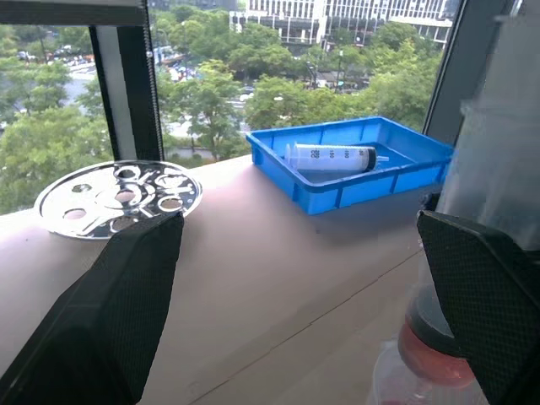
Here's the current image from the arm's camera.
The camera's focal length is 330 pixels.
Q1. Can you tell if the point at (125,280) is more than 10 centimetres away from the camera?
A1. No

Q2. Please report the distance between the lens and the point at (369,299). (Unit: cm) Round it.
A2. 34 centimetres

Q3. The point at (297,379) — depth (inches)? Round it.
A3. 11 inches

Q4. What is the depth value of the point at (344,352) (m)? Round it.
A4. 0.29 metres

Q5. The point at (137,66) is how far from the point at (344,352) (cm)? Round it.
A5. 50 centimetres

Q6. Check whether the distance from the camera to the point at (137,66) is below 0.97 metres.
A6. Yes

